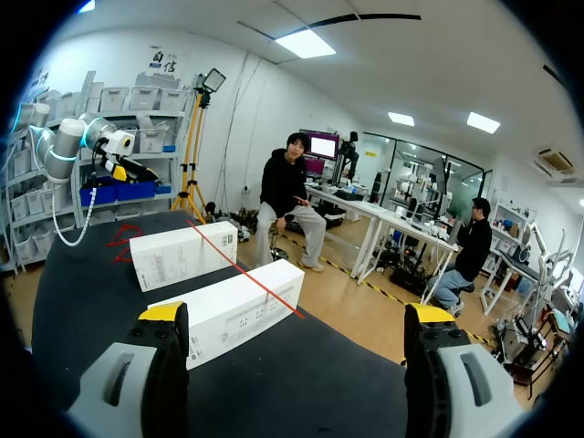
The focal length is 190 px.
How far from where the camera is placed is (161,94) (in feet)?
3.953

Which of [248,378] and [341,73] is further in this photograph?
[341,73]

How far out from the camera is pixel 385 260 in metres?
2.406

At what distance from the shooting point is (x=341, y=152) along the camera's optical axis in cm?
305.4

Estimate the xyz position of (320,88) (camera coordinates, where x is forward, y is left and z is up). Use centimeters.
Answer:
(331.9, -50.3, 285.8)

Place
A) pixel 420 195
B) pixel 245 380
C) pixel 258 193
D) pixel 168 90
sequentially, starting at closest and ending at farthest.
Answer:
1. pixel 245 380
2. pixel 168 90
3. pixel 420 195
4. pixel 258 193

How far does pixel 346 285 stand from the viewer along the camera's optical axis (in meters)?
1.812

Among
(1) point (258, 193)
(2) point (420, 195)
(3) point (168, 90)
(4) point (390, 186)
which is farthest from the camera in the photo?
(4) point (390, 186)

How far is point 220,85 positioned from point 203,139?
2.811ft

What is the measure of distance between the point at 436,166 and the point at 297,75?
9.589 feet

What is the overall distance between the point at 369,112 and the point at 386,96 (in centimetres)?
140.0

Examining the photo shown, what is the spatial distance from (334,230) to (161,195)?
2.672m

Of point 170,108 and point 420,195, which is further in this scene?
point 420,195

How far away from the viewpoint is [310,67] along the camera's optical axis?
96.78 inches

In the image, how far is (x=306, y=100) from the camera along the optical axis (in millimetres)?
3307

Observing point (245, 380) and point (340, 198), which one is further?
point (340, 198)

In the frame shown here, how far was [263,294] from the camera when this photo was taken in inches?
11.17

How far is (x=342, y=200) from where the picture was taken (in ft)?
6.143

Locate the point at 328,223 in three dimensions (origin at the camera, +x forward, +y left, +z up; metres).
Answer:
(3.235, -0.526, 0.005)

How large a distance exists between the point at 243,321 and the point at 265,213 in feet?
4.537

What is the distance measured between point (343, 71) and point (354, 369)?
3.509m

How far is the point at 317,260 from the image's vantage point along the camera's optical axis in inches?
75.95

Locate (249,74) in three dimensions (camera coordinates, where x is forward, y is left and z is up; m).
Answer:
(2.212, 0.718, 2.260)
